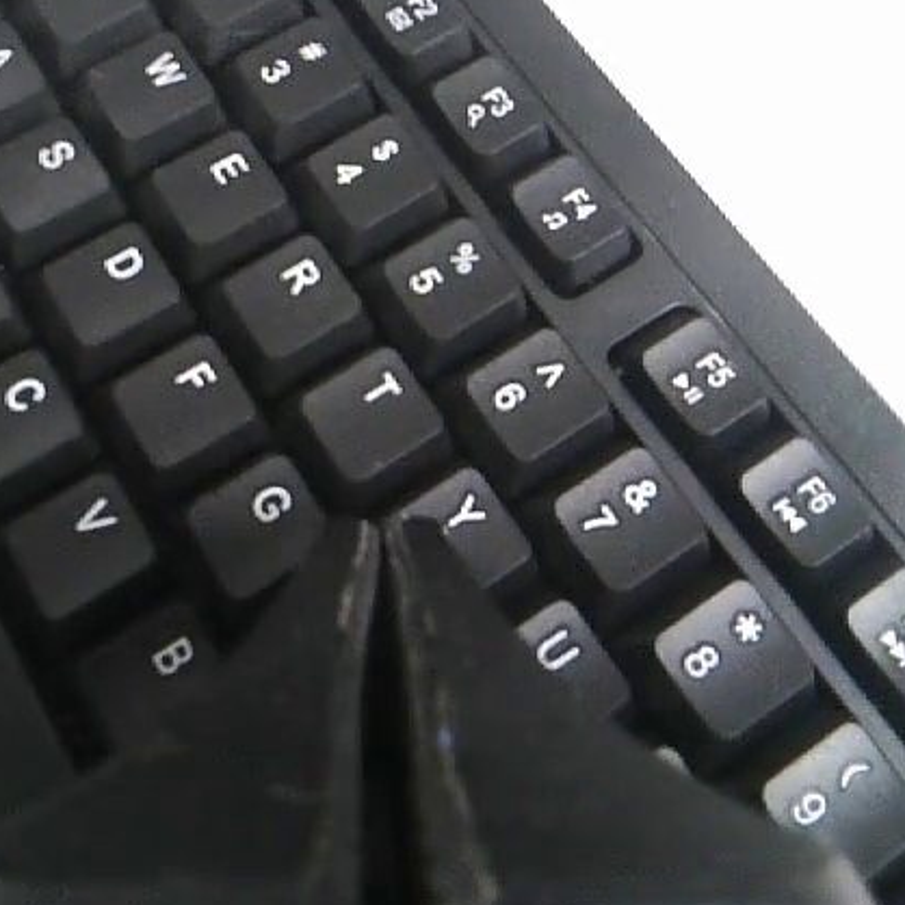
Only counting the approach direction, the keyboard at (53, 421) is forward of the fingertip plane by 2.0 centimeters.
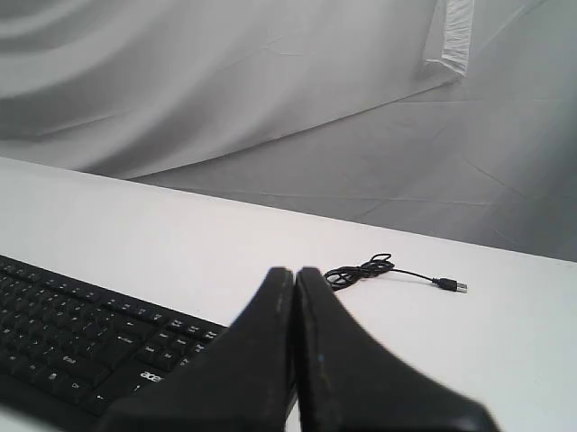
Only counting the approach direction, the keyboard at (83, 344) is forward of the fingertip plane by 22.2 centimeters.
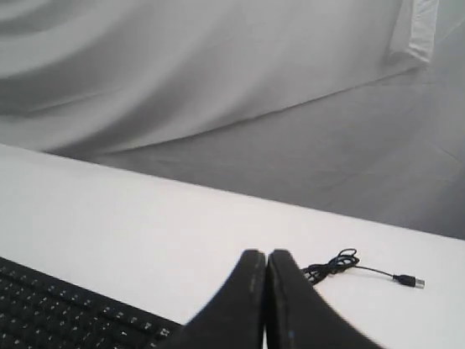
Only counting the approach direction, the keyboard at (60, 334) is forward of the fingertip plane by 25.8 centimeters.
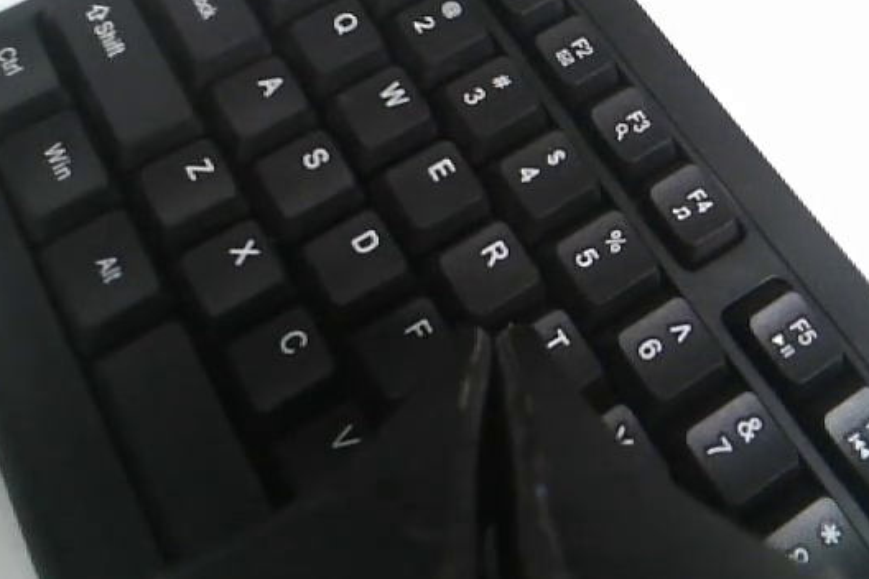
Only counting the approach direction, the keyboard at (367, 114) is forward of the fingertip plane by 4.8 centimeters.
